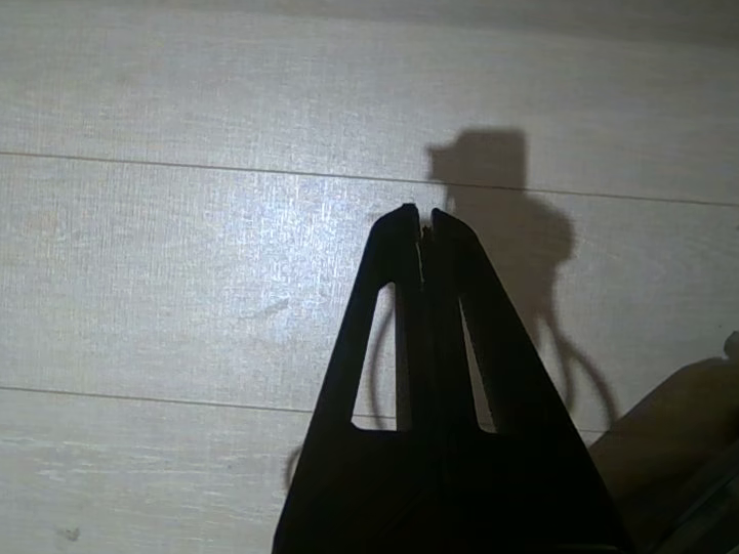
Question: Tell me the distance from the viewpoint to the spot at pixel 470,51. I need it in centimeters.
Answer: about 53.3 cm

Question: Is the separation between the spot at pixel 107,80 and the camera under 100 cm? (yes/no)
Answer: yes

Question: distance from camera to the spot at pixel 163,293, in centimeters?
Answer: about 55.7 cm

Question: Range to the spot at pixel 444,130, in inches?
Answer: about 21.3 in

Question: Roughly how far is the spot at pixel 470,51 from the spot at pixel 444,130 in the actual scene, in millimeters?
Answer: about 66 mm

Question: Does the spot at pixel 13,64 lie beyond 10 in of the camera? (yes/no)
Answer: yes

